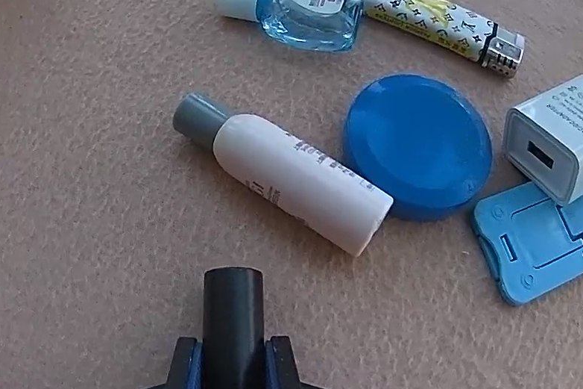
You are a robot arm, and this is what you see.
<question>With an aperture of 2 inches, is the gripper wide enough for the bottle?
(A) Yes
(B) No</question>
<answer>A</answer>
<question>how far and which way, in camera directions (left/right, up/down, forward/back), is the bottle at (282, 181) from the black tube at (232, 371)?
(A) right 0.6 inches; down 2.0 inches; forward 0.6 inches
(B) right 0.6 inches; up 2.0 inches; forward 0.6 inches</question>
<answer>B</answer>
